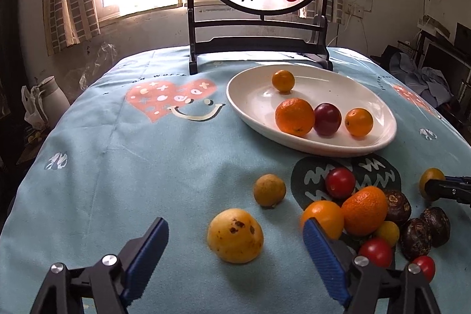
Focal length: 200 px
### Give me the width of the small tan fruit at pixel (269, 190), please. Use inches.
1.1 in

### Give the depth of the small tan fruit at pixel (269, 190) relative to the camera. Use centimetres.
16.3 cm

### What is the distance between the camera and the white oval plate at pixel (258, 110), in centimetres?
27.7 cm

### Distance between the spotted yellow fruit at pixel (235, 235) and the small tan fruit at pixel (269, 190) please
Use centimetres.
5.5 cm

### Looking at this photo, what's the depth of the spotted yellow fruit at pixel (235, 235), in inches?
4.8 in

